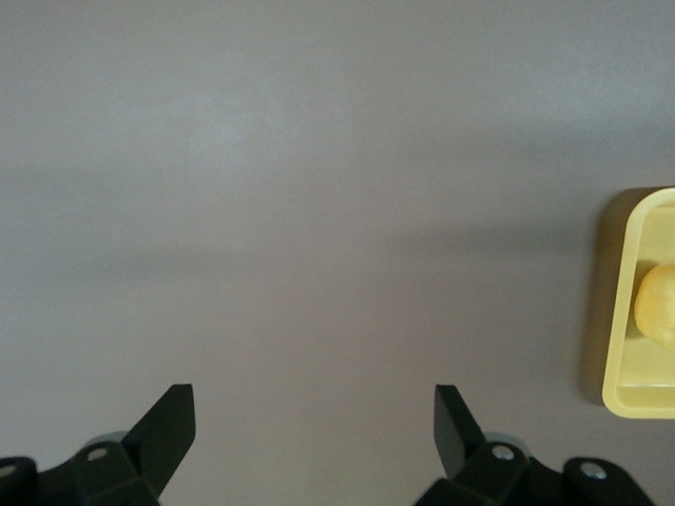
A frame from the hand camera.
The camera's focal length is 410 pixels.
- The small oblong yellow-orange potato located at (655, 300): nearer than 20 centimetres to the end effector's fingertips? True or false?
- False
